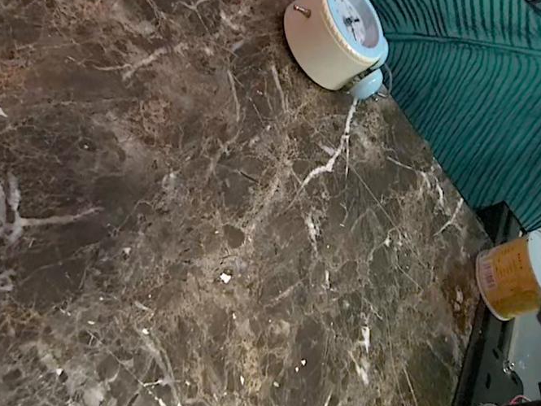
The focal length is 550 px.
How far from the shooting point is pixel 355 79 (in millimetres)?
500

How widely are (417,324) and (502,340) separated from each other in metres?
0.14

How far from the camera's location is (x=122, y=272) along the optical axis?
0.32m

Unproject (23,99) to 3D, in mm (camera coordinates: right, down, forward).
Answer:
(-135, -53, 319)

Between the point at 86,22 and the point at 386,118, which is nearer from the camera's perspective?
the point at 86,22

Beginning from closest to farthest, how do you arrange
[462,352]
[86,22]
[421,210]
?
[86,22]
[462,352]
[421,210]

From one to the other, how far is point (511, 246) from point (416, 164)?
12.6 cm

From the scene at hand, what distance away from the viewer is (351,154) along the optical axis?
50.2 cm

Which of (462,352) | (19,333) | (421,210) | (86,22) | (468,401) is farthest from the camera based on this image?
(421,210)

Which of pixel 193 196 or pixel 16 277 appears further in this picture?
pixel 193 196

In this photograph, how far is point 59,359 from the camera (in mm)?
281

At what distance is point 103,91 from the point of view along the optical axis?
0.35 meters

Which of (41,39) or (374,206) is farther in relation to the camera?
(374,206)

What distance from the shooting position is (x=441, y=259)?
1.762 feet

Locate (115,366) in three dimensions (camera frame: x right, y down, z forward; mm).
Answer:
(-80, 81, 296)

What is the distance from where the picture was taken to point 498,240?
63.1 cm

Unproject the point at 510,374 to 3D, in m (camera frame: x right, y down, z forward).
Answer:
(0.240, 0.160, 0.523)

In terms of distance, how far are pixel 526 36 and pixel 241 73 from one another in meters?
0.32

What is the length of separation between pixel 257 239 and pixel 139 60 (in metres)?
0.14

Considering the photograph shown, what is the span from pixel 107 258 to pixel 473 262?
41.0 cm

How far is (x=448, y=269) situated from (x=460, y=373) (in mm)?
97

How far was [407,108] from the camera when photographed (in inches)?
26.60

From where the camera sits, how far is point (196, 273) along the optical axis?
13.75 inches
